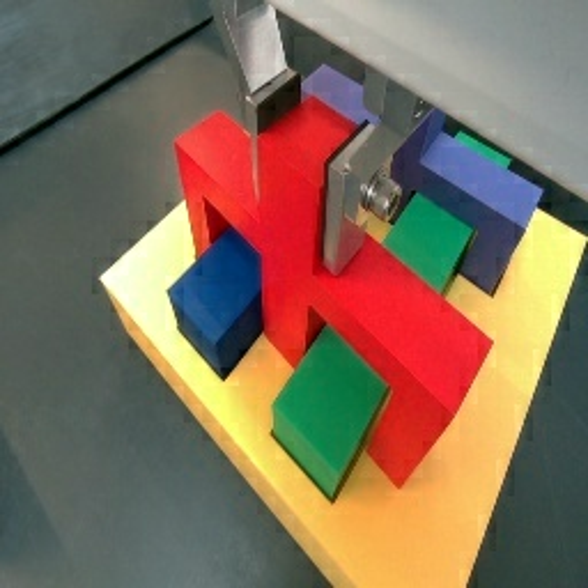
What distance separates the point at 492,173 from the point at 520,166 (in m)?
0.151

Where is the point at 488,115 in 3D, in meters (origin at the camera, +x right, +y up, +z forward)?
(0.037, 0.025, 0.066)

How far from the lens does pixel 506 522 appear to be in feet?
0.695

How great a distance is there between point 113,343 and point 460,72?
0.261 metres

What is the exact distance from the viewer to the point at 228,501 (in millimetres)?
216

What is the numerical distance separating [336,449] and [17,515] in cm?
19.8

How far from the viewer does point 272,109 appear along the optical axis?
130mm

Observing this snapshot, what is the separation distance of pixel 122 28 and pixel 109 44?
0.077 ft

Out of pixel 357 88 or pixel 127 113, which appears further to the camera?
pixel 127 113

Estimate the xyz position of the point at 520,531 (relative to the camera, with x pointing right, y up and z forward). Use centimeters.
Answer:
(13.7, -10.5, 20.9)

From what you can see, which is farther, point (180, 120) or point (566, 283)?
point (180, 120)

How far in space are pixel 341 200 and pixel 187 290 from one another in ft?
0.327

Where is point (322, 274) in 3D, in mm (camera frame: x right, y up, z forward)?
(14, 6, 143)

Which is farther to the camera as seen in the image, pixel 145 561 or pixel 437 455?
pixel 145 561

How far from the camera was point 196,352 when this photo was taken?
0.659 ft

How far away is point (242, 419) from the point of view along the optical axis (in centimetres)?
18.4

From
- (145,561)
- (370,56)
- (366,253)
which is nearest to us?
(370,56)

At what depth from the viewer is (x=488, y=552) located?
0.205 metres

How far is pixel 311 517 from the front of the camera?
0.163 m

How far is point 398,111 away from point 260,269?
104mm

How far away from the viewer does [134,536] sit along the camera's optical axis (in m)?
0.207

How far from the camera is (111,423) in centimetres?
23.6

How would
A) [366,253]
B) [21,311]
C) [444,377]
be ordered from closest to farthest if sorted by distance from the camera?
[444,377], [366,253], [21,311]
